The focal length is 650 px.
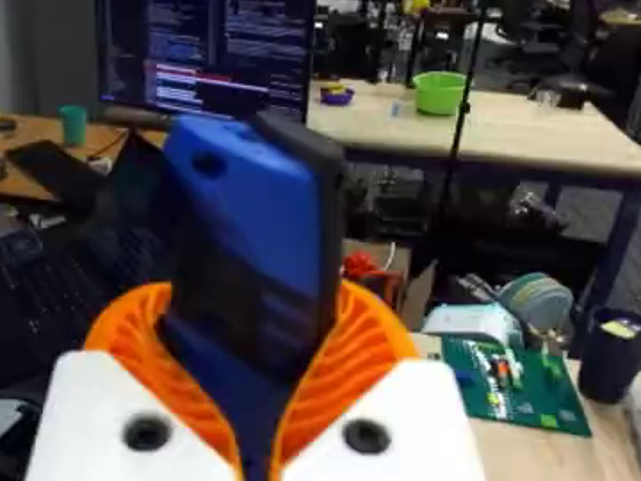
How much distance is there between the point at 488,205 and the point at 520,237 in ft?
0.936

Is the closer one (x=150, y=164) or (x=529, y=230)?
(x=150, y=164)

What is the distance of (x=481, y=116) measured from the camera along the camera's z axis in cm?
256.7

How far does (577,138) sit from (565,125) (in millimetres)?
175

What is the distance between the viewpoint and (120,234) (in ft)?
3.178

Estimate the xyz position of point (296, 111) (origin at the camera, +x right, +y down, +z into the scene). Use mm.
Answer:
(-57, -294, 1497)

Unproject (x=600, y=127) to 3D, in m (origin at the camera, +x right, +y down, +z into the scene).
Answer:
(1.028, -0.419, 2.586)

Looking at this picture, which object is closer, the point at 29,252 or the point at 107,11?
the point at 29,252

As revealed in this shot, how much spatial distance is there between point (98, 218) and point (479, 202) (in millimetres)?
1701

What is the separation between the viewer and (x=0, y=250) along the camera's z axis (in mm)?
1042

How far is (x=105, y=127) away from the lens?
1.968 meters

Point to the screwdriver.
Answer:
(255, 248)

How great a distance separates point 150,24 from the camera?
5.089ft

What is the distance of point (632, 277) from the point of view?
3.108 meters

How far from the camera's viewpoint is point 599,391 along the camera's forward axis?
865mm

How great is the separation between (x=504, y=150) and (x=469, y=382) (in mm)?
1437

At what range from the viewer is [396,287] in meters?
1.265

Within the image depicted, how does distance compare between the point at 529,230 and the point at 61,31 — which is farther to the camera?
the point at 61,31
